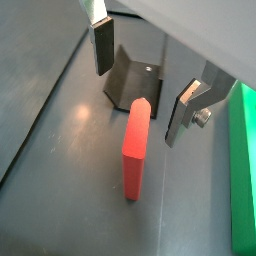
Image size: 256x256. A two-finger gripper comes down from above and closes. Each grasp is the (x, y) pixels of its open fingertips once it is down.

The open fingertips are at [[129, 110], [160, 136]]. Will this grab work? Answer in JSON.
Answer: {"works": true}

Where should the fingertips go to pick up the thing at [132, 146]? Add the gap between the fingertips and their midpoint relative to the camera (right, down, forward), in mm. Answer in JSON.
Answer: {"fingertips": [[119, 139], [154, 148]], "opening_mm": 46, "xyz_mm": [15, 14, 200]}

